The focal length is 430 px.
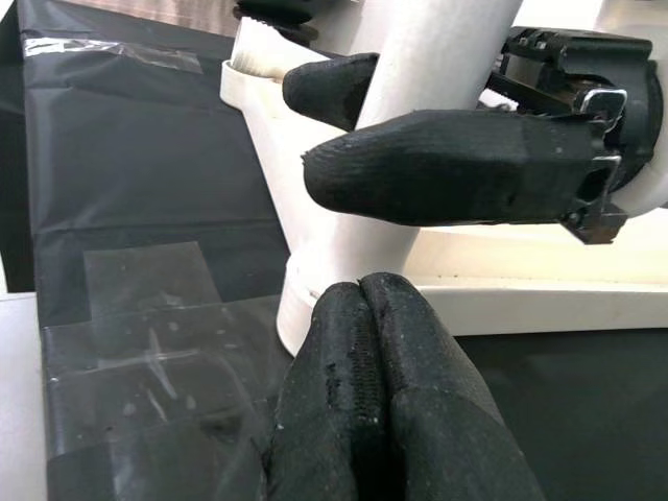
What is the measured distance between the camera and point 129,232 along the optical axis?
0.214 meters

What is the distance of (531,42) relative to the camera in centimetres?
12.9

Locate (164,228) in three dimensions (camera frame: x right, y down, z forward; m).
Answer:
(-0.093, -0.013, 0.225)

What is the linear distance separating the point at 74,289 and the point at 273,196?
0.415 ft

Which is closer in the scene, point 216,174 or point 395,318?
point 395,318

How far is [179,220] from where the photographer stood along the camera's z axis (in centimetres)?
23.4

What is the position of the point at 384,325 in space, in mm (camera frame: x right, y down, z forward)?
(8, 13, 73)

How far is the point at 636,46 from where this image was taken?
0.105 meters

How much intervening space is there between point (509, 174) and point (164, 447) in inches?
4.88

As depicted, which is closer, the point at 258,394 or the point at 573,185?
the point at 573,185

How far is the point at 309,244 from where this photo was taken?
0.161 m

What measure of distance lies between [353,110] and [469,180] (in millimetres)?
79

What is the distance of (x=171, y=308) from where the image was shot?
7.02 inches

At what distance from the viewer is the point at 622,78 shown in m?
0.106

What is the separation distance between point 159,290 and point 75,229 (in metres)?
0.059

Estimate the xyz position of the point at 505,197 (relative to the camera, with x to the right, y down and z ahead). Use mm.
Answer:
(36, -12, 92)

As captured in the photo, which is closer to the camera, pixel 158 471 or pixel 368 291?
pixel 368 291

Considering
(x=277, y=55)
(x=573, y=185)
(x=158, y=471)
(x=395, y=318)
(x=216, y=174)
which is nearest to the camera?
(x=395, y=318)

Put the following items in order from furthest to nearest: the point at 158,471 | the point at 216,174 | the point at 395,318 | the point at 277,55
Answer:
the point at 277,55 > the point at 216,174 > the point at 158,471 > the point at 395,318

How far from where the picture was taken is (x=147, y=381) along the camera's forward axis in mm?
147

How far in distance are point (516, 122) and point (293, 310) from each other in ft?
0.338

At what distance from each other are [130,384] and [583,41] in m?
0.169

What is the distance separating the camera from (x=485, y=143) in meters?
0.087
